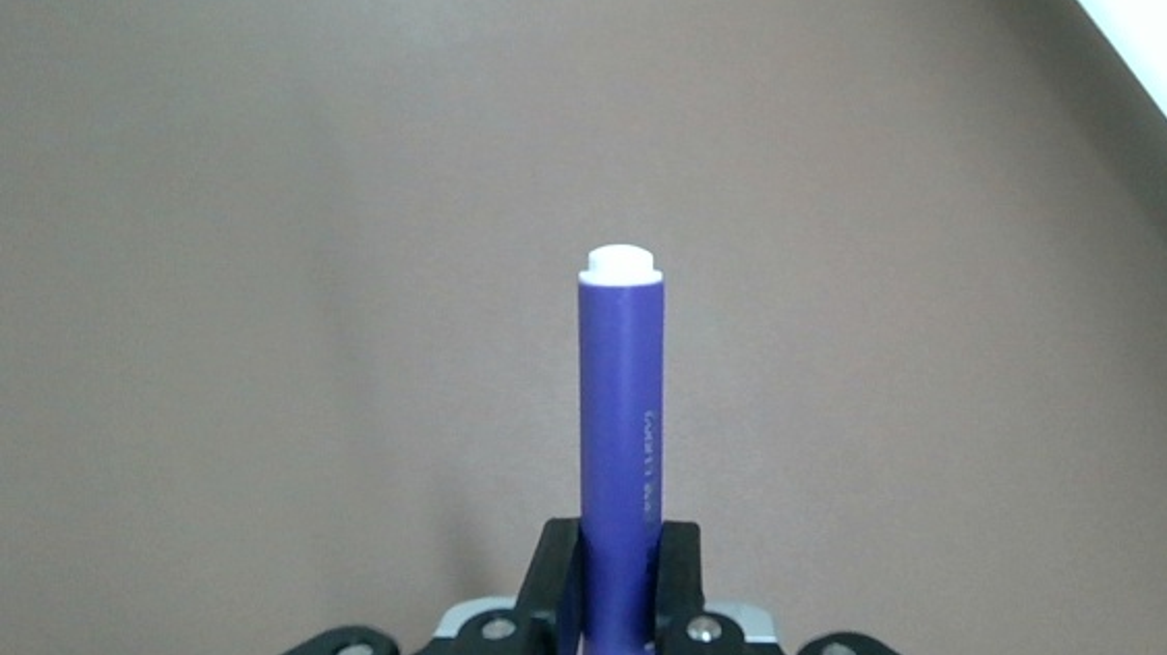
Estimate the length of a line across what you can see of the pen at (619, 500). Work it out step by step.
True size ≈ 1.5 cm
Opposite edges: (581, 500), (660, 500)
Apparent size = 660 - 581 = 79 px
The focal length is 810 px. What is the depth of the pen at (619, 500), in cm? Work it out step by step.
Distance = focal length · true size / apparent size = 810 · 1.5 / 79 = 15.4 cm
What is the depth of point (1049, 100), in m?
0.459
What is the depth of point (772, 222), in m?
0.398
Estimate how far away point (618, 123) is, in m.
0.407
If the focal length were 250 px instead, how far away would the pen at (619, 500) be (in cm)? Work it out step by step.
Distance = focal length · true size / apparent size = 250 · 1.5 / 79 = 4.7 cm
